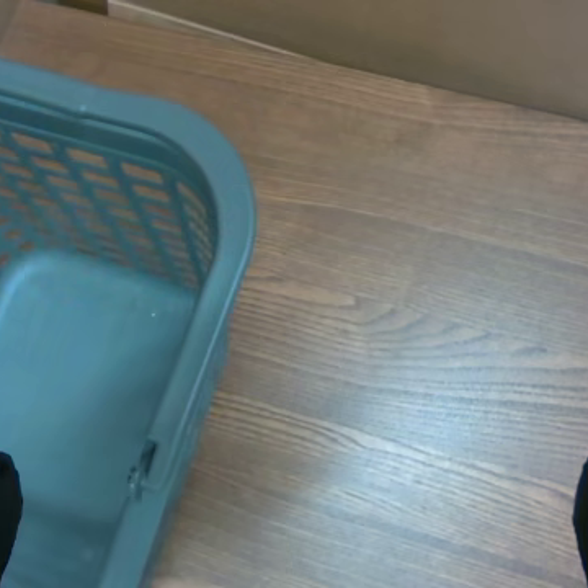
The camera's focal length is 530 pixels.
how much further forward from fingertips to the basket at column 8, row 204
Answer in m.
0.339

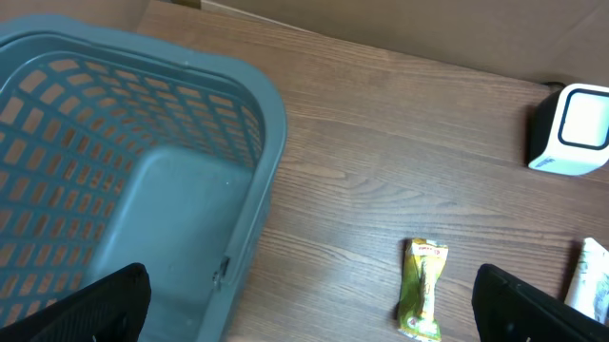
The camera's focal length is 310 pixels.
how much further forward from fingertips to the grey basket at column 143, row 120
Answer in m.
0.339

